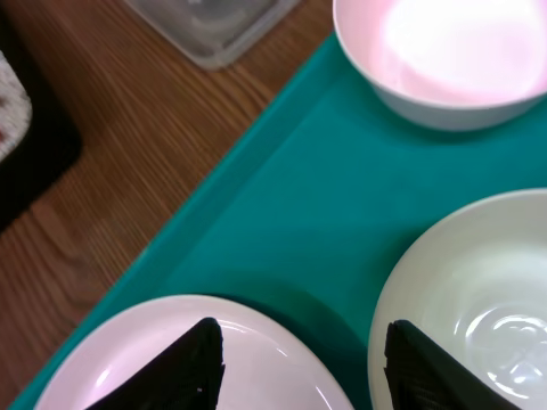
- claw tip to the tray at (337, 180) distance: 118 mm
- the plate at (277, 377) sideways distance from gripper: 12 mm to the left
- end effector approach distance the pink bowl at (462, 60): 143 mm
- planar gripper move to the pink bowl: 85 mm to the right; 59 mm up
- the plate at (277, 377) approach-axis distance ahead of gripper: 47 mm
